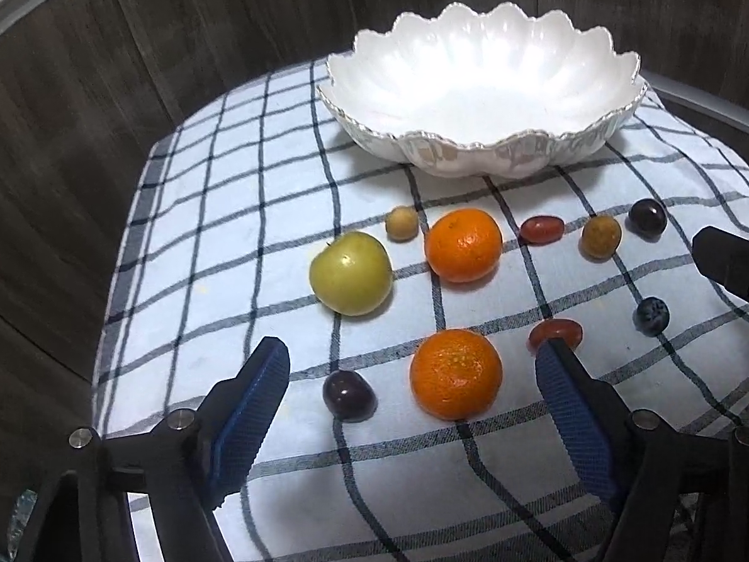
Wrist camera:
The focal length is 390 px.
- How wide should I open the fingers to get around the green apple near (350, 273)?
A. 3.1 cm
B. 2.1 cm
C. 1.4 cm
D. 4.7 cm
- D
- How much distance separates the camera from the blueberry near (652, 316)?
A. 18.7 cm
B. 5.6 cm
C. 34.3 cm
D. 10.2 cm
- A
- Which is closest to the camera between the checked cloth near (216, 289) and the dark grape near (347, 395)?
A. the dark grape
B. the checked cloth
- A
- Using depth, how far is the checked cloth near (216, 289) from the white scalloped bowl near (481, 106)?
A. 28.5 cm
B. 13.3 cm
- A
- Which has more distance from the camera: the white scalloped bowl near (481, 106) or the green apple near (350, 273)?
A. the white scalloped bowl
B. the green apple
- A
